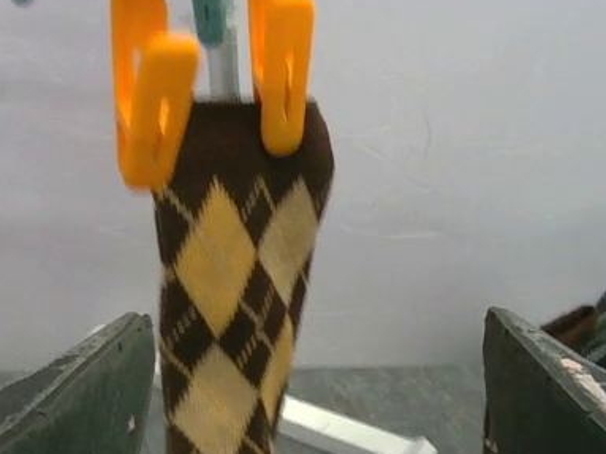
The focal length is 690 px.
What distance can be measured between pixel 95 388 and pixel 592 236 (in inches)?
28.29

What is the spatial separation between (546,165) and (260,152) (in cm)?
53.8

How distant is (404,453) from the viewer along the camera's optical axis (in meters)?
0.57

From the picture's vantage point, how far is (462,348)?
2.544 ft

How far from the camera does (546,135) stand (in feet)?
2.26

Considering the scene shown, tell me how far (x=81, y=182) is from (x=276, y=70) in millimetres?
493

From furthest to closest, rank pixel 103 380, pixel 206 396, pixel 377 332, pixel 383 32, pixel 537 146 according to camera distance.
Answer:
pixel 377 332, pixel 537 146, pixel 383 32, pixel 206 396, pixel 103 380

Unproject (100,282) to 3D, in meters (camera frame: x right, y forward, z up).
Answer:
(-0.207, 0.709, -0.057)

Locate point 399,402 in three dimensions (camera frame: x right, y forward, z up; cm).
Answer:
(9.5, 66.7, -17.3)

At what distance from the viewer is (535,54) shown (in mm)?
658

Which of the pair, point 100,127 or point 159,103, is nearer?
point 159,103

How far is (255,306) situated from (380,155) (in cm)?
44.9

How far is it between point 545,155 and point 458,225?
0.373 ft

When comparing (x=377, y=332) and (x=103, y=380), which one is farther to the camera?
(x=377, y=332)

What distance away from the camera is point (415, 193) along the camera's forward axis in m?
0.70

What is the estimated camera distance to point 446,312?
0.76m

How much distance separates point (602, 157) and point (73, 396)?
70.3cm

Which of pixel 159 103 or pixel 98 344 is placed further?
pixel 159 103

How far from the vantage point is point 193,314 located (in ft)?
0.78

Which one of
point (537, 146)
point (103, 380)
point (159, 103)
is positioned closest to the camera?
point (103, 380)

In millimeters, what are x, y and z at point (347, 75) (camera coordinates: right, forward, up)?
(42, 649, 143)

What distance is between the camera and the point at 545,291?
2.487ft

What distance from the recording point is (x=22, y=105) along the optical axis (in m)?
0.64
